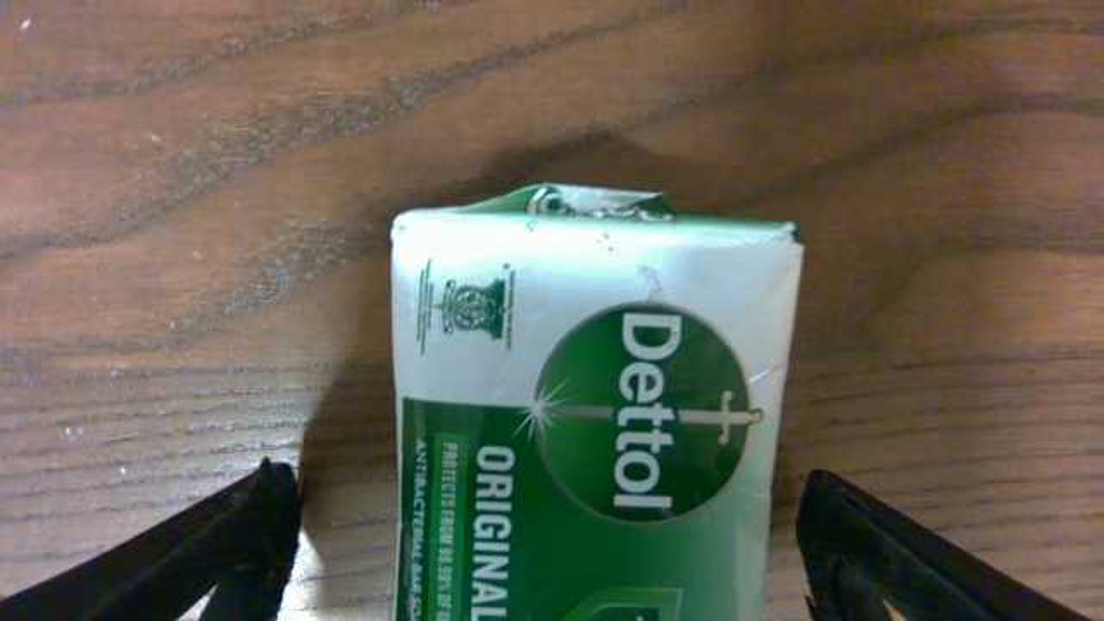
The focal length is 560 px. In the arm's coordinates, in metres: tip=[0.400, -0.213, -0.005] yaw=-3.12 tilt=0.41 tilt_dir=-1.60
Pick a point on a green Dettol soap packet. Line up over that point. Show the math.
Green Dettol soap packet: pixel (595, 397)
Spot straight below the gripper: (545, 513)
Gap right in the picture ≈ 0.006 m
Gap up in the picture ≈ 0.024 m
Picture right, in the arm's axes = (cos(yaw), sin(yaw)) = (cos(-3.12), sin(-3.12)) = (-1.000, -0.022)
Picture up, in the arm's axes = (-sin(yaw), cos(yaw)) = (0.022, -1.000)
Move = gap right × picture right + gap up × picture up = 0.006 × (-1.000, -0.022) + 0.024 × (0.022, -1.000) = (-0.005, -0.024) m
Target = tip + move = (0.400, -0.213) + (-0.005, -0.024) = (0.395, -0.237) m
Length of the move = √((-0.005)² + (-0.024)²) = 0.025 m
Lined up already (within 0.02 m)? 0.025 ≥ 0.02, so no
